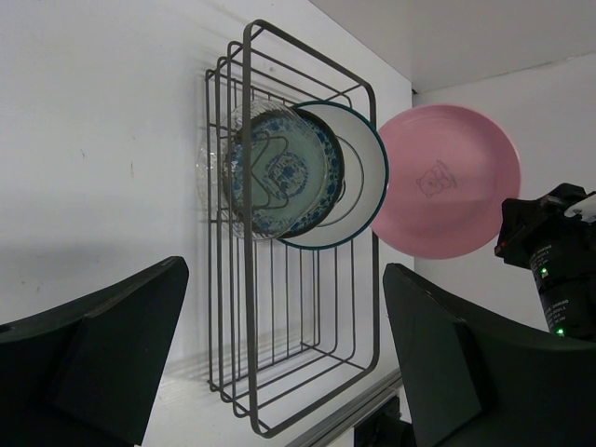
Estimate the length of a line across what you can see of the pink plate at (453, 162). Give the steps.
Real size: about 19.5 cm
Edges: (441, 258), (454, 105)
Size in the image = sqrt((454 - 441)^2 + (258 - 105)^2) = 154 px
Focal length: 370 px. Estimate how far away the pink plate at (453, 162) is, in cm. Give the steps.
Distance from the camera = focal length * real size / size in the image = 370 * 19.5 / 154 = 46.9 cm
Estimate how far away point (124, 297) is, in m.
0.099
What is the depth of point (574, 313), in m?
0.292
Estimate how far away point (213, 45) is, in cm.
44.4
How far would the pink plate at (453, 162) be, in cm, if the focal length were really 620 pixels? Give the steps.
Distance from the camera = focal length * real size / size in the image = 620 * 19.5 / 154 = 78.5 cm
